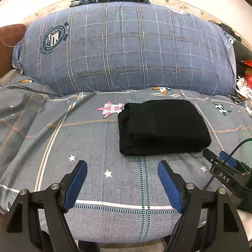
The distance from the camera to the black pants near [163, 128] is 22.1 cm.
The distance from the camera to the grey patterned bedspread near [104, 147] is 26.3 cm.
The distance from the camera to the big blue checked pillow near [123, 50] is 42.4 cm.
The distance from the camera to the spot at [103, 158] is 24.3 cm.
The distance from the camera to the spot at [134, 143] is 22.6 cm.
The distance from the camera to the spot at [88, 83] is 47.7 cm.
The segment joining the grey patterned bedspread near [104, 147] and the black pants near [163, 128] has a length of 13.5 cm.
